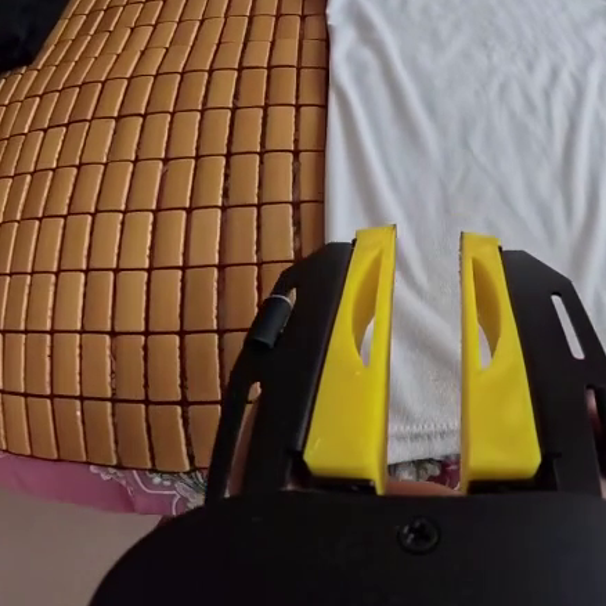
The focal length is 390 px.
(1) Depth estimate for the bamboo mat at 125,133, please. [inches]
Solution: Maybe 12.2 in.
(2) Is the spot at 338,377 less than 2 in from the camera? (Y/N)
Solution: N
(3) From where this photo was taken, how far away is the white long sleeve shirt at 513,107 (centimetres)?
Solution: 28.9 cm.
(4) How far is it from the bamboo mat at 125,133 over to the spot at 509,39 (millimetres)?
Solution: That's roughly 399 mm.
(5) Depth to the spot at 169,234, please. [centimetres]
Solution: It's about 28.6 cm away.
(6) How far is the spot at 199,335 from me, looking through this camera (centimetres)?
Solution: Estimated at 26.7 cm.
